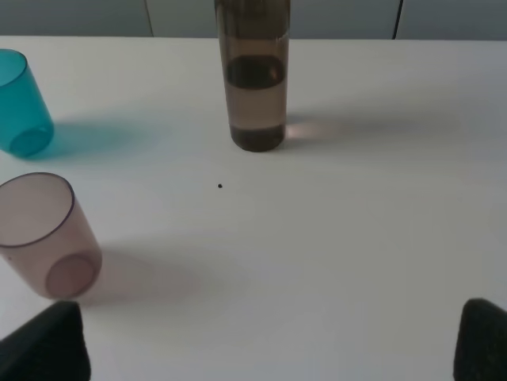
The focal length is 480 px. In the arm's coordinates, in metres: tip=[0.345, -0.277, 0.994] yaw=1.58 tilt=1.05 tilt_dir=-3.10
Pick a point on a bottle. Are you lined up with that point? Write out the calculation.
Bottle: at (255, 79)
Going straight down, the gripper lands: below the picture
Error right in the picture ≈ -0.002 m
Error up in the picture ≈ 0.300 m
Picture right, in the arm's axes = (cos(yaw), sin(yaw)) = (cos(1.58), sin(1.58)) = (-0.009, 1.000)
Picture up, in the arm's axes = (-sin(yaw), cos(yaw)) = (-1.000, -0.009)
Move = error right × picture right + error up × picture up = -0.002 × (-0.009, 1.000) + 0.300 × (-1.000, -0.009) = (-0.300, -0.005) m
Goal = tip + move = (0.345, -0.277) + (-0.300, -0.005) = (0.045, -0.282) m
Distance to move = √((-0.300)² + (-0.005)²) = 0.300 m
Lined up (within 0.02 m)? 0.300 ≥ 0.02, so no
